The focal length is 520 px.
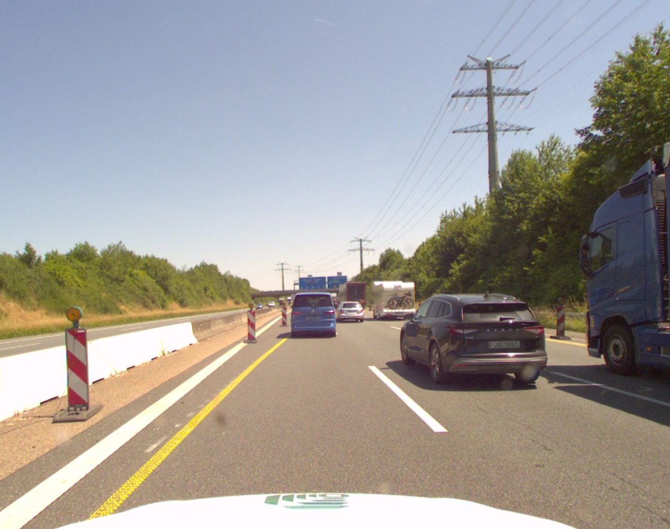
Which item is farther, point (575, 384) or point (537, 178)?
point (537, 178)

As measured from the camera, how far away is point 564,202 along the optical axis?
4006 centimetres

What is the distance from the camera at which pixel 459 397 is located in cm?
814

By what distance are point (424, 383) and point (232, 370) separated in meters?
4.35

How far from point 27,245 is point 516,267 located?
50694mm

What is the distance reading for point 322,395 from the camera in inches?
323

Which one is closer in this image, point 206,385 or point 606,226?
point 206,385

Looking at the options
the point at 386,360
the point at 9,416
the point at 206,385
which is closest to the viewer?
the point at 9,416

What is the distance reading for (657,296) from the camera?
9.44m

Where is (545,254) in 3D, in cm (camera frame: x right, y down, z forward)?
(1465, -56, 3794)

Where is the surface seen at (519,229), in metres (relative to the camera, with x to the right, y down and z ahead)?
(15.56, -2.80, 46.15)

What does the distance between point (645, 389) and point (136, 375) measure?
937 centimetres

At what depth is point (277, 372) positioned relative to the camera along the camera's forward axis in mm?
10894

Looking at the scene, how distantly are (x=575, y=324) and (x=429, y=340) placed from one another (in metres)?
16.6

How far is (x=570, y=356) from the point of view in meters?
13.5

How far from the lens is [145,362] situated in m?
13.0

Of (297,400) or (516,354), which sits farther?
(516,354)

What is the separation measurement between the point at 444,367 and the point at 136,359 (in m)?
7.58

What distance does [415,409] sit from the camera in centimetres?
715

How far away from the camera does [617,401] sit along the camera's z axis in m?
7.62

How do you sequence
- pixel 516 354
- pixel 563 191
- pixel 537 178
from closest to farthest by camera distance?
pixel 516 354 < pixel 563 191 < pixel 537 178

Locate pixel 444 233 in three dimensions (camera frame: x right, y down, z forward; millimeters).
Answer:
(13909, -3789, 69619)

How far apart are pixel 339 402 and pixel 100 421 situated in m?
3.28
